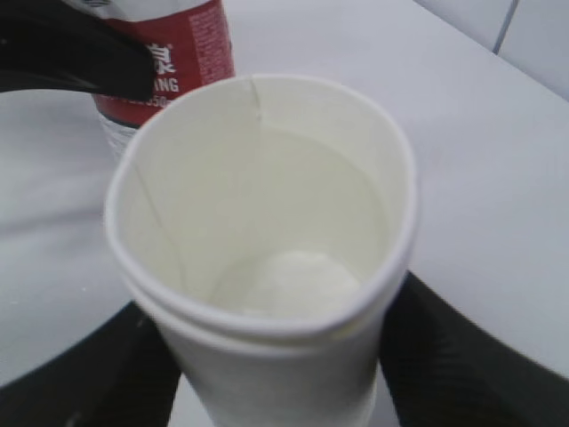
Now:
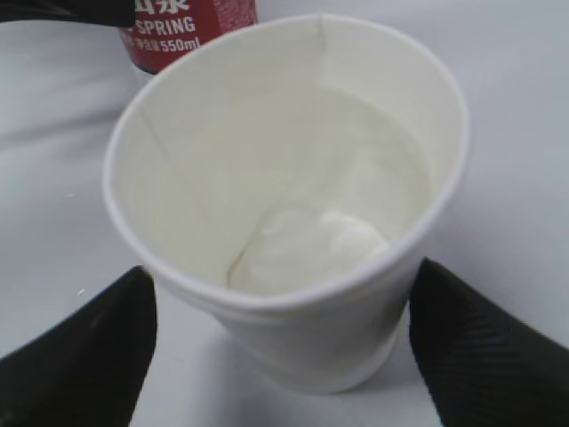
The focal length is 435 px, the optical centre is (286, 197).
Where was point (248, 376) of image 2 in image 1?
out of view
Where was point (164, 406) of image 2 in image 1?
out of view
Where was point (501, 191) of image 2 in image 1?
hidden
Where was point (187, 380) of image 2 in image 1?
out of view
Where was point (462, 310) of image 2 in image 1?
on the gripper
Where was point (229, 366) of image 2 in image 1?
out of view
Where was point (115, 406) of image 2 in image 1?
on the gripper
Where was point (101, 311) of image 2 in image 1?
on the gripper
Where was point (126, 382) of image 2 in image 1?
on the gripper
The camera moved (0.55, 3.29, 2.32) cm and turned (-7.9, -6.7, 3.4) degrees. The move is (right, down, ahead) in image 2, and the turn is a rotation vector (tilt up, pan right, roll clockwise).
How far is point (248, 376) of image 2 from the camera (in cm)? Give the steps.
Match in image 1: out of view, so can't triangulate
Estimated depth ≈ 14.5 cm
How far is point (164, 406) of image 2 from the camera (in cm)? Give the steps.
Match in image 1: out of view, so can't triangulate
Estimated depth ≈ 14.2 cm
